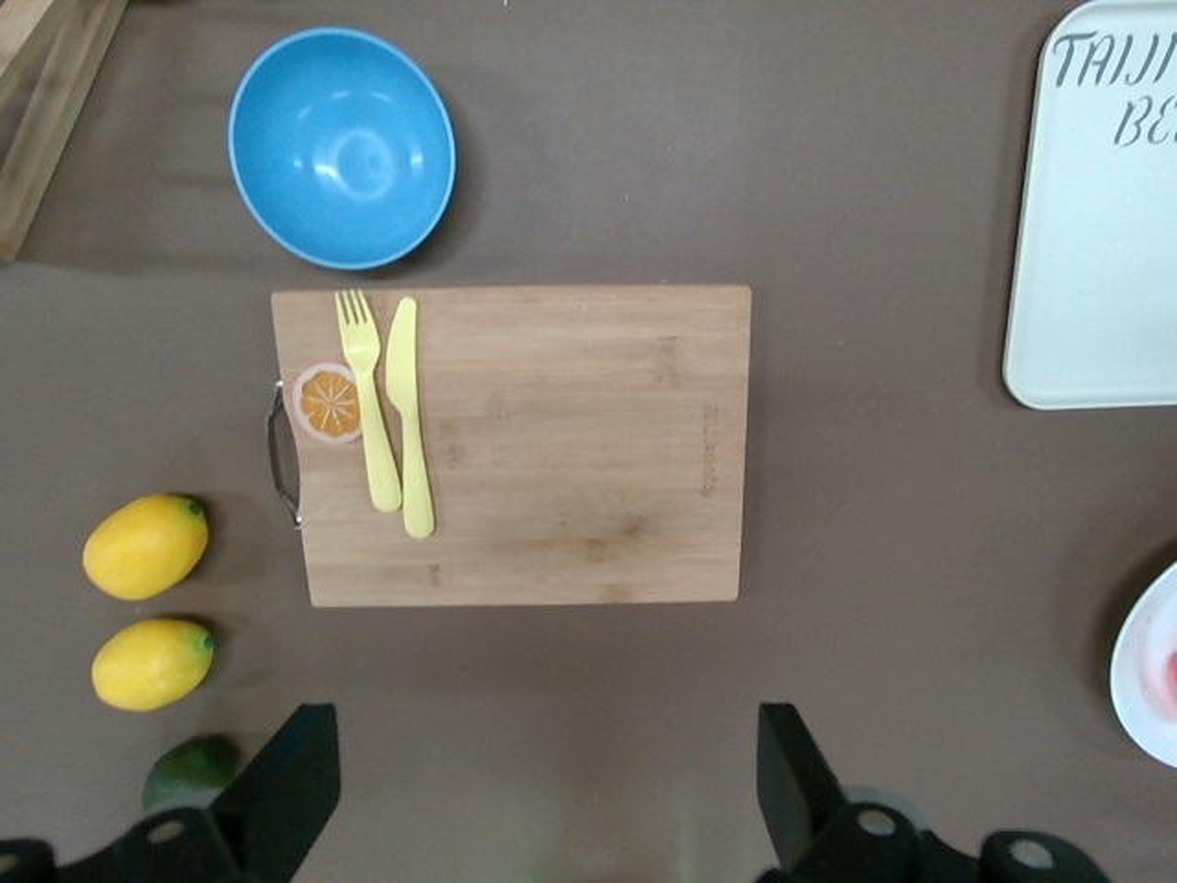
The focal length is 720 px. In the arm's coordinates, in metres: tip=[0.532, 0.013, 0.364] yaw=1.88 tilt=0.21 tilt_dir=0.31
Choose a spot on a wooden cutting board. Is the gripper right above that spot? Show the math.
Wooden cutting board: pixel (585, 409)
Spot straight below the gripper: (579, 387)
Offset right in the image ≈ 0.004 m
Offset up in the image ≈ -0.016 m
Image right, in the arm's axes = (cos(yaw), sin(yaw)) = (cos(1.88), sin(1.88)) = (-0.304, 0.953)
Image up, in the arm's axes = (-sin(yaw), cos(yaw)) = (-0.953, -0.304)
Move = offset right * image right + offset up * image up = 0.004 * (-0.304, 0.953) + (-0.016) * (-0.953, -0.304) = (0.014, 0.009) m
Goal = tip + move = (0.532, 0.013) + (0.014, 0.009) = (0.546, 0.022) m
Length of the move = sqrt(0.014^2 + 0.009^2) = 0.017 m
Lined up (within 0.02 m)? 0.017 < 0.02, so yes
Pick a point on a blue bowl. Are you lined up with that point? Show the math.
Blue bowl: pixel (341, 133)
Spot straight below the gripper: (579, 387)
Offset right in the image ≈ -0.150 m
Offset up in the image ≈ 0.171 m
Image right, in the arm's axes = (cos(yaw), sin(yaw)) = (cos(1.88), sin(1.88)) = (-0.304, 0.953)
Image up, in the arm's axes = (-sin(yaw), cos(yaw)) = (-0.953, -0.304)
Move = offset right * image right + offset up * image up = -0.150 * (-0.304, 0.953) + 0.171 * (-0.953, -0.304) = (-0.117, -0.195) m
Goal = tip + move = (0.532, 0.013) + (-0.117, -0.195) = (0.415, -0.182) m
Length of the move = sqrt((-0.117)^2 + (-0.195)^2) = 0.227 m
Lined up (within 0.02 m)? 0.227 >= 0.02, so no
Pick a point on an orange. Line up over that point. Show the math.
Orange: pixel (324, 387)
Spot straight below the gripper: (579, 387)
Offset right in the image ≈ -0.179 m
Offset up in the image ≈ 0.005 m
Image right, in the arm's axes = (cos(yaw), sin(yaw)) = (cos(1.88), sin(1.88)) = (-0.304, 0.953)
Image up, in the arm's axes = (-sin(yaw), cos(yaw)) = (-0.953, -0.304)
Move = offset right * image right + offset up * image up = -0.179 * (-0.304, 0.953) + 0.005 * (-0.953, -0.304) = (0.050, -0.172) m
Goal = tip + move = (0.532, 0.013) + (0.050, -0.172) = (0.582, -0.159) m
Length of the move = sqrt(0.050^2 + (-0.172)^2) = 0.179 m
Lined up before moving (within 0.02 m)? 0.179 >= 0.02, so no
